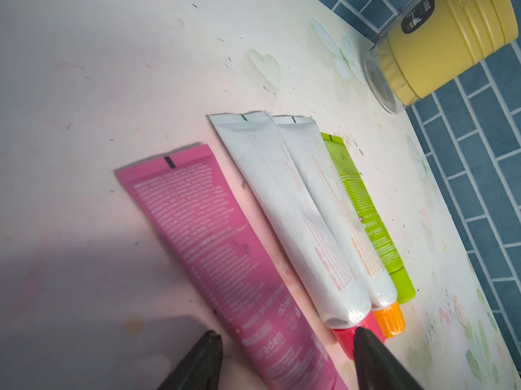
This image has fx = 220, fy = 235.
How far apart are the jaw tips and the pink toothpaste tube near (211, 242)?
4.9 centimetres away.
